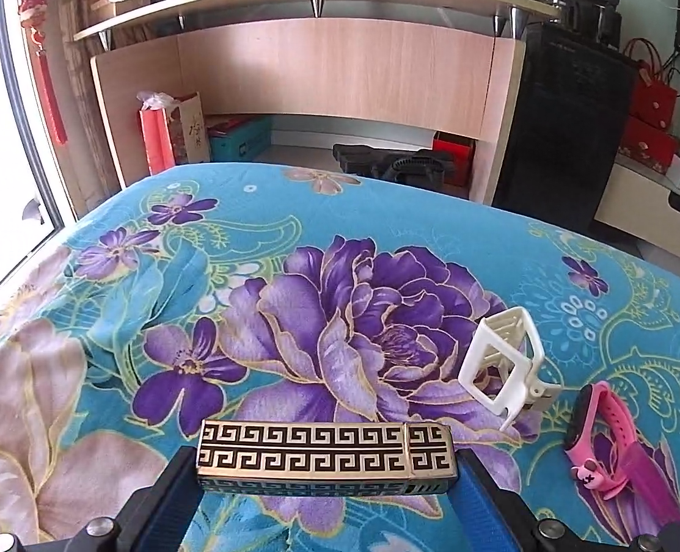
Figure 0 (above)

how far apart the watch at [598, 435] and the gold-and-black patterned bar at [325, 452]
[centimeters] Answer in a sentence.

The actual distance between the watch at [598, 435] and the gold-and-black patterned bar at [325, 452] is close to 17.5 centimetres.

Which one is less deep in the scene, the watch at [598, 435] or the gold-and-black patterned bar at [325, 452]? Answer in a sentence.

Of the watch at [598, 435] and the gold-and-black patterned bar at [325, 452], the lower depth value goes to the gold-and-black patterned bar.

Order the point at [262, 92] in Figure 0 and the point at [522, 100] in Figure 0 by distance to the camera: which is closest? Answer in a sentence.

Between the point at [262, 92] in Figure 0 and the point at [522, 100] in Figure 0, the one that comes first in depth is the point at [522, 100] in Figure 0.

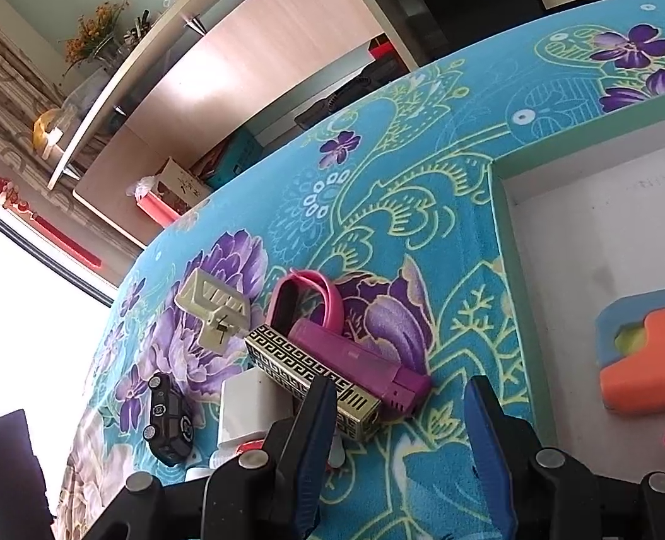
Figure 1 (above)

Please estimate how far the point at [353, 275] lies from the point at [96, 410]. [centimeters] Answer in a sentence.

A straight line from the point at [353, 275] to the point at [96, 410] would be 34.5 centimetres long.

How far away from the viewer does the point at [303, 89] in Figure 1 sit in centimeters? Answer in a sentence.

Relative to the camera, the point at [303, 89] in Figure 1 sits at a depth of 151.3 centimetres.

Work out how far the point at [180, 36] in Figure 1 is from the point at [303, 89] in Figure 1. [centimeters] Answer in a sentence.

The distance separating the point at [180, 36] in Figure 1 and the point at [303, 89] in Figure 1 is roughly 60.2 centimetres.

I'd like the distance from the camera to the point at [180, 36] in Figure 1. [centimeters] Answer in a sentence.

The camera sees the point at [180, 36] in Figure 1 at a depth of 132.5 centimetres.

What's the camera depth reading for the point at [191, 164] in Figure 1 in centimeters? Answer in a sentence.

The z-distance from the camera to the point at [191, 164] in Figure 1 is 164.4 centimetres.

